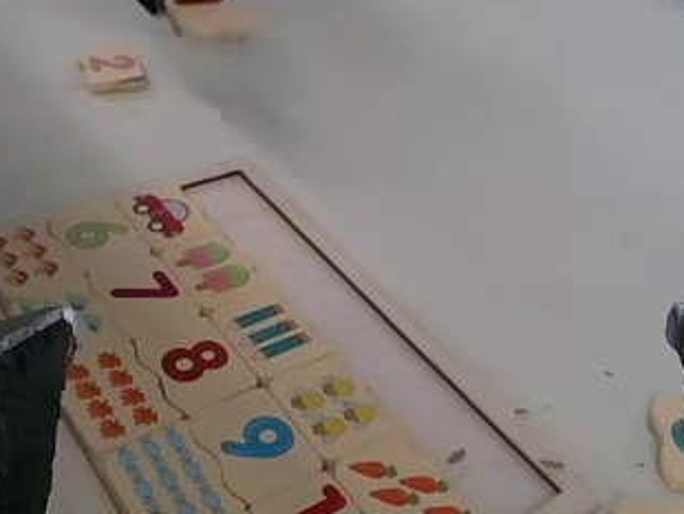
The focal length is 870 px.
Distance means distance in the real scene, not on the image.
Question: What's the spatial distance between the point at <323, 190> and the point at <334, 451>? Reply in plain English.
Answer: The direct distance between the point at <323, 190> and the point at <334, 451> works out to 136 millimeters.

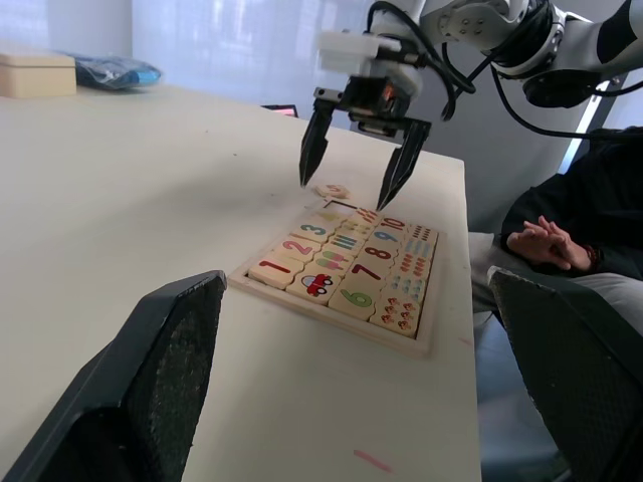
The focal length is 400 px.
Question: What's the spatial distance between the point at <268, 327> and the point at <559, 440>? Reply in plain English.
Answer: The direct distance between the point at <268, 327> and the point at <559, 440> works out to 162 millimeters.

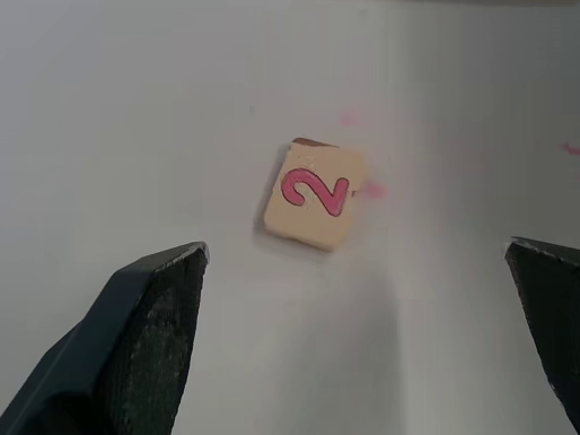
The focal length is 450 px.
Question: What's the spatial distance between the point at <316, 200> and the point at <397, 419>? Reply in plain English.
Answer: The direct distance between the point at <316, 200> and the point at <397, 419> works out to 68 millimeters.

